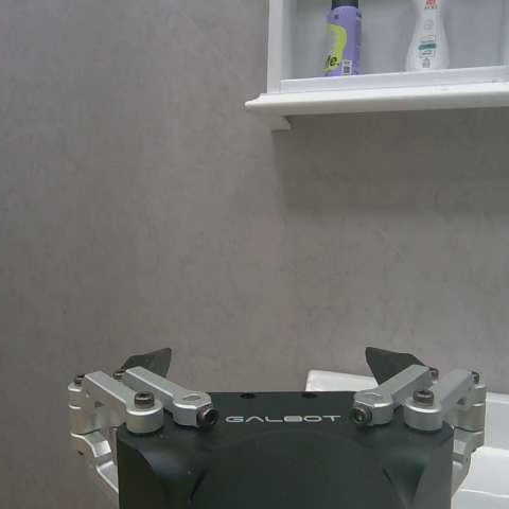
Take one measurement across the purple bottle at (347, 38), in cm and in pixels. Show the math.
True size ≈ 3.9 cm
Edge pixels: (329, 38), (360, 38)
Size in the image = 360 - 329 = 31 px
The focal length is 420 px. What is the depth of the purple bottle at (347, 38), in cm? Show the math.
Depth = focal length × true size / size in the image = 420 × 3.9 / 31 = 52.8 cm
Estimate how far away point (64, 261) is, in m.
0.777
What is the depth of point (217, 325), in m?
0.693
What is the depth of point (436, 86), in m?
0.455
